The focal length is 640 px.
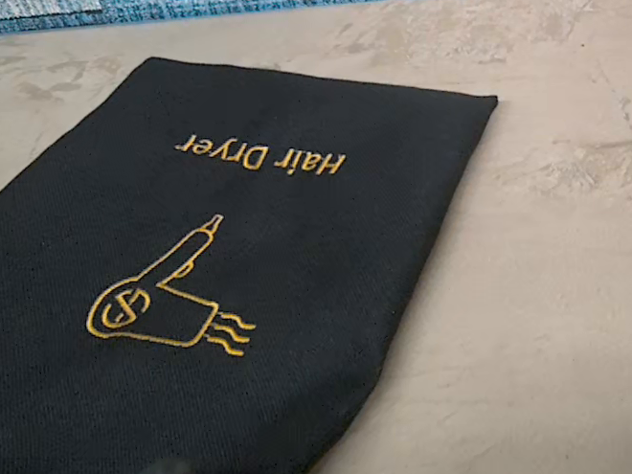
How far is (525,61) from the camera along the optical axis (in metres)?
0.358

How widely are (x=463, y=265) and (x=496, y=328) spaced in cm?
3.4

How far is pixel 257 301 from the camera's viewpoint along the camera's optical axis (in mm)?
288

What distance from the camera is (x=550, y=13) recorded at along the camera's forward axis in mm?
381

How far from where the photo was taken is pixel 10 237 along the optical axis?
0.343m

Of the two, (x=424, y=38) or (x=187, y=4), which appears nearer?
(x=424, y=38)

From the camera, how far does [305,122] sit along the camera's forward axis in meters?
0.356

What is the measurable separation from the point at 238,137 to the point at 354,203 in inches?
3.27

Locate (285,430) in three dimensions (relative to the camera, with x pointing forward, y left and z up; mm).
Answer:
(242, 7, -60)

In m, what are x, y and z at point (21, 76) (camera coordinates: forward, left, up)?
(0.464, 0.178, 0.099)

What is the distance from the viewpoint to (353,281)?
280 millimetres

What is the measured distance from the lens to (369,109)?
0.351m

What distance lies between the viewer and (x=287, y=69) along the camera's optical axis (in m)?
0.406

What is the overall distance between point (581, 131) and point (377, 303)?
0.458 feet

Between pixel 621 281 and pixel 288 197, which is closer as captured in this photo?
pixel 621 281

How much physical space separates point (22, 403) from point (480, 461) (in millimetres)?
168

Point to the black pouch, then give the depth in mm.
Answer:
[100, 325], 299 mm

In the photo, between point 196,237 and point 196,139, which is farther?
point 196,139
